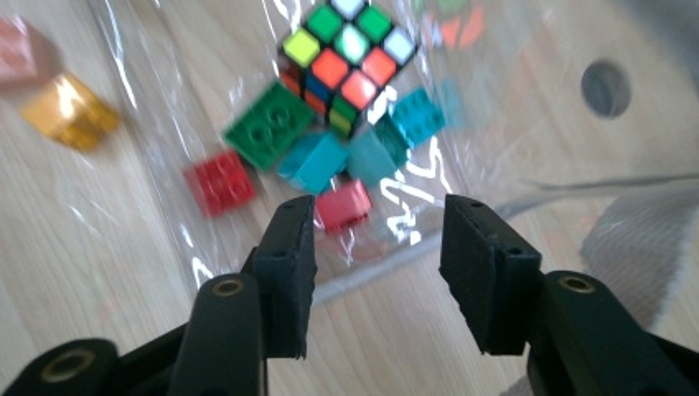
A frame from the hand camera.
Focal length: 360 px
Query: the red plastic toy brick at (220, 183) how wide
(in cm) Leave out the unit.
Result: 3.4
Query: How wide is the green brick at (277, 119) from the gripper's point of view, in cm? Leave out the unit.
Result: 3.1
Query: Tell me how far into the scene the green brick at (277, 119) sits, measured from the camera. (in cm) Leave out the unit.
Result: 21.5
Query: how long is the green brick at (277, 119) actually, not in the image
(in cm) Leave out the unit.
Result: 4.8
